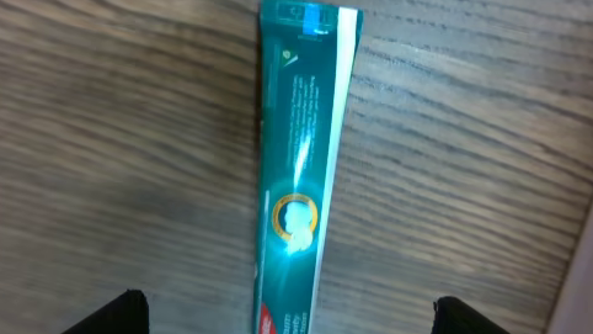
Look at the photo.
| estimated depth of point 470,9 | 0.137 metres |
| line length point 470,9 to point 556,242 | 0.092 metres |
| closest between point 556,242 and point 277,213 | Point 277,213 |
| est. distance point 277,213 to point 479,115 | 0.080 metres |
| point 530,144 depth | 0.144 metres |
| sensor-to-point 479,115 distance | 0.142 metres |
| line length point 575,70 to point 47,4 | 0.183 metres |
